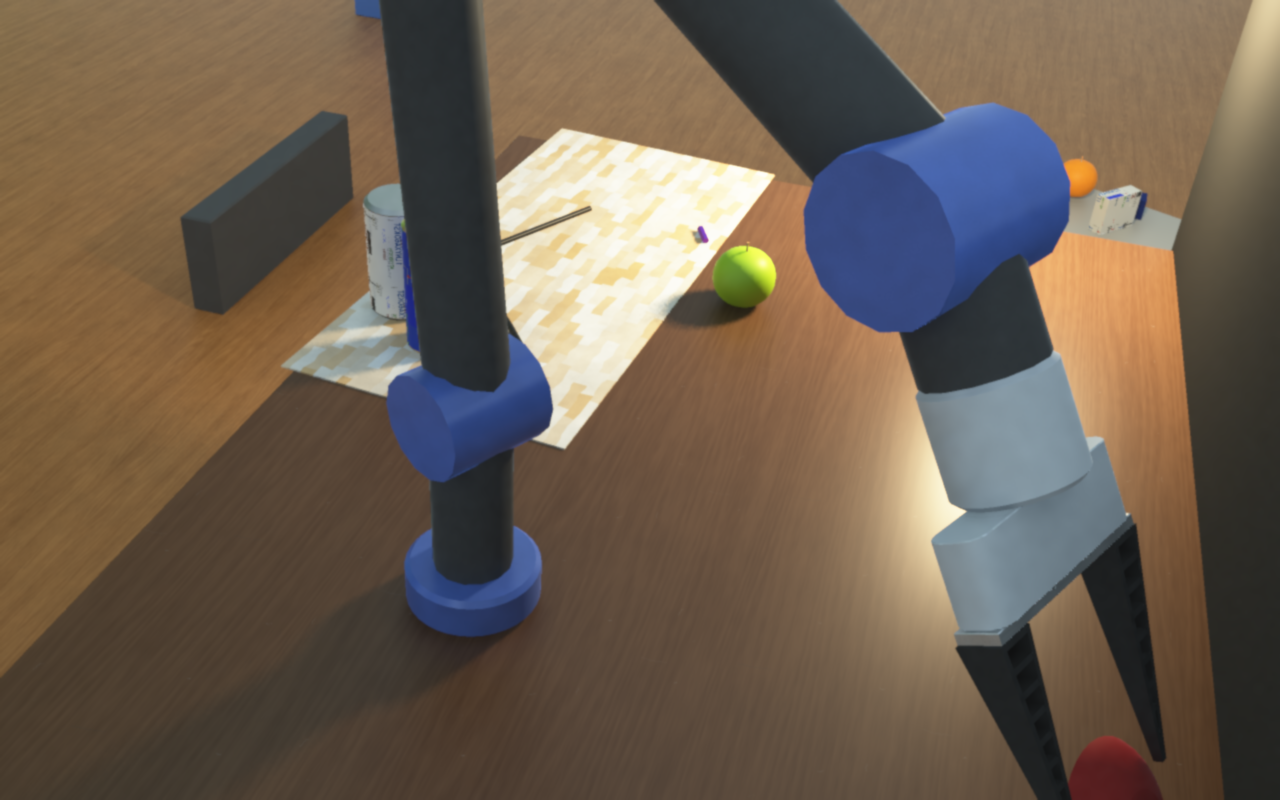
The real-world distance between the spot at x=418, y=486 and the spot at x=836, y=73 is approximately 0.649 m.
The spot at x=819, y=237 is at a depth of 0.555 m.
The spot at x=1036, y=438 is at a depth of 0.541 m.
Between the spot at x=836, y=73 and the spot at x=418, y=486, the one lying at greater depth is the spot at x=418, y=486.
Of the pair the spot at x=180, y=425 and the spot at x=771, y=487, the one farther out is the spot at x=180, y=425.
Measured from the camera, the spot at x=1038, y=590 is 0.550 m away.
